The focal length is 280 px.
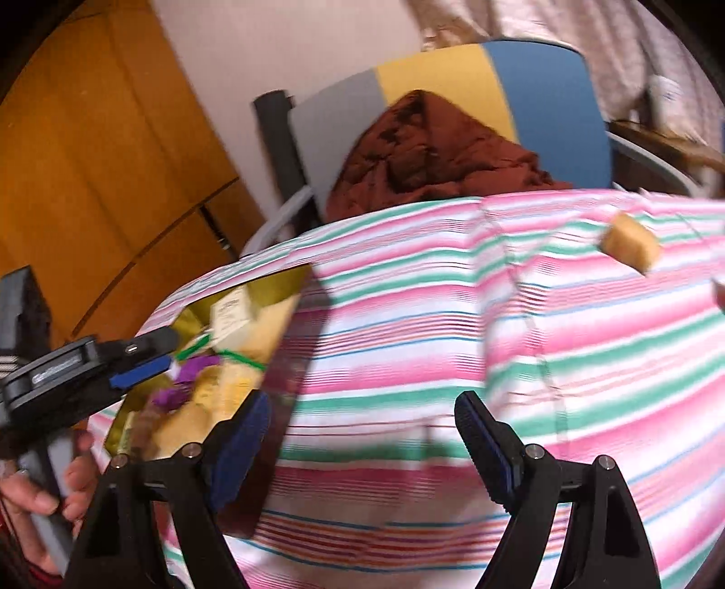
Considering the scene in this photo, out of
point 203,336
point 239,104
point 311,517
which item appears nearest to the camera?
point 311,517

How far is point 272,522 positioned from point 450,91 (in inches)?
40.02

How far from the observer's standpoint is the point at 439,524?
122mm

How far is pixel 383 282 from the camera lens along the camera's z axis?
12.22 inches

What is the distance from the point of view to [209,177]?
1.051 metres

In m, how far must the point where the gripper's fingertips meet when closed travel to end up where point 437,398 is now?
0.083

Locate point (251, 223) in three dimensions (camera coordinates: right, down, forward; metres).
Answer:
(-0.562, -0.482, 1.308)

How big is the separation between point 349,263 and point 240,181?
1244mm

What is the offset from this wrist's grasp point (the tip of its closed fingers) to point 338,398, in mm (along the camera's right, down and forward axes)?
(-19, 30, 94)

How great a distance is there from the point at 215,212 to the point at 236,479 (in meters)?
1.310

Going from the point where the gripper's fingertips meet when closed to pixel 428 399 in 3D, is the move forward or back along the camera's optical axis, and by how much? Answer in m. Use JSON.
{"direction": "forward", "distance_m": 0.061}

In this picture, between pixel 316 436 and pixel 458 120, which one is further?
pixel 458 120

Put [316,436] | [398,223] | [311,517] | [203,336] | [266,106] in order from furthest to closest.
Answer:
[266,106] > [398,223] > [203,336] > [316,436] > [311,517]

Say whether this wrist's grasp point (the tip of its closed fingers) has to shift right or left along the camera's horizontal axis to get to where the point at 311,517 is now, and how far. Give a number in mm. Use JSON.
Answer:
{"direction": "left", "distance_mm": 34}

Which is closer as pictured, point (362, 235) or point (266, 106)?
point (362, 235)

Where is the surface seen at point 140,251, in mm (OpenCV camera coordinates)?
(-786, -236, 750)

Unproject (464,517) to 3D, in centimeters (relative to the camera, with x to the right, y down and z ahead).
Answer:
(5.9, 11.3, 11.9)

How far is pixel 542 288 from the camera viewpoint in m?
0.208

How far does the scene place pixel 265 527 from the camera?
15.4 cm

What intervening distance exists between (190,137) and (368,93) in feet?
2.783

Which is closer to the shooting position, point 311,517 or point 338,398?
point 311,517

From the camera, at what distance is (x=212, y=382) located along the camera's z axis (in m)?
0.221

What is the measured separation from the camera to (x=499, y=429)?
0.081 meters

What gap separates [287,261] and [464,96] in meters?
0.738

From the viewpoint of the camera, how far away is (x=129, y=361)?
0.128 metres

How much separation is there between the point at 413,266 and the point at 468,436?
241mm

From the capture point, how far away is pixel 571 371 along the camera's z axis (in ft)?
0.494
